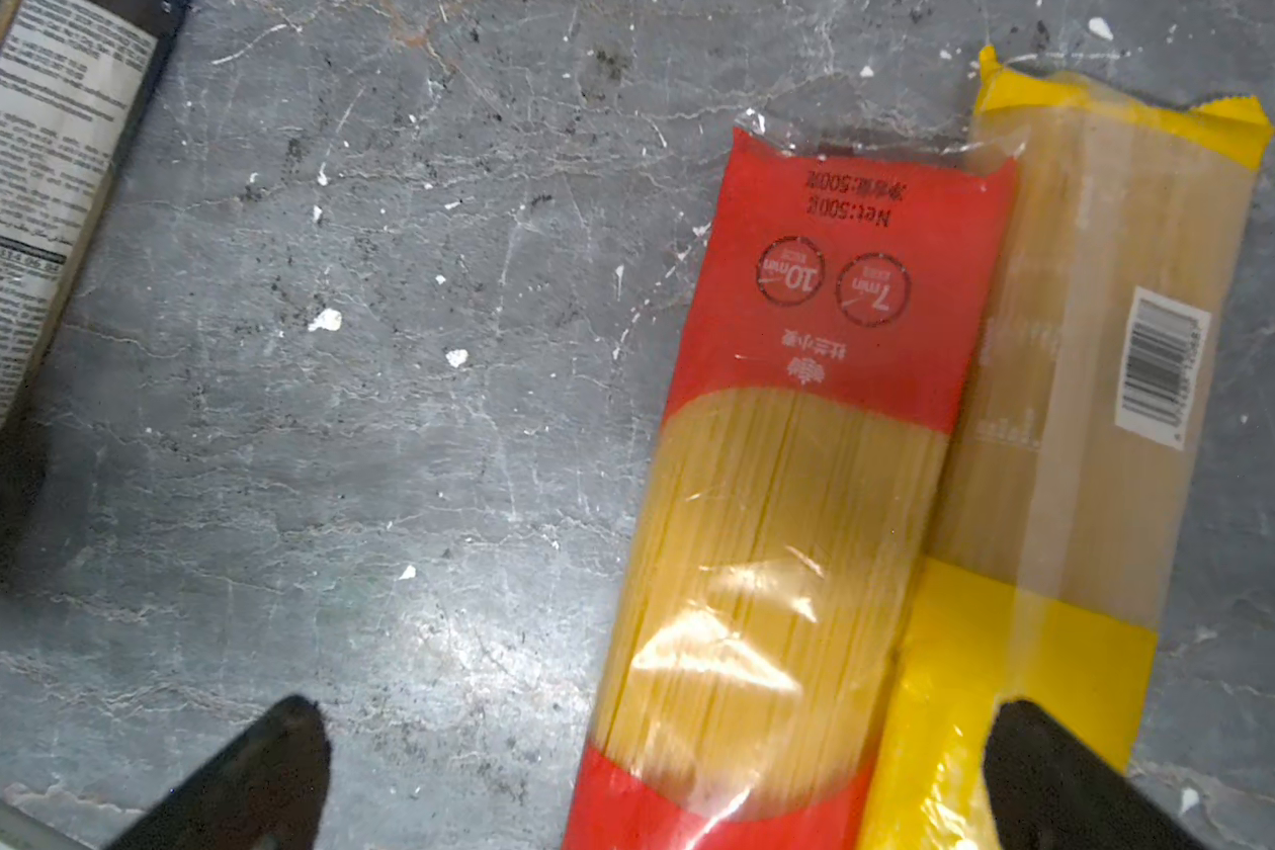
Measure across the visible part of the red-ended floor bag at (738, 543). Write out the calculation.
Physical size ≈ 8.0 cm
Opposite edges: (638, 519), (907, 586)
Apparent size = √((907 − 638)² + (586 − 519)²) = 277 px
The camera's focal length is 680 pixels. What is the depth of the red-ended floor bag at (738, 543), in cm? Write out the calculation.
Distance = focal length × physical size / apparent size = 680 × 8.0 / 277 = 19.6 cm
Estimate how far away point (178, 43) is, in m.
0.269
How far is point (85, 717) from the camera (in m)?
0.244
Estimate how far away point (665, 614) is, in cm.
19.8
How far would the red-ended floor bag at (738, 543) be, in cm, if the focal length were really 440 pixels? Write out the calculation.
Distance = focal length × physical size / apparent size = 440 × 8.0 / 277 = 12.7 cm
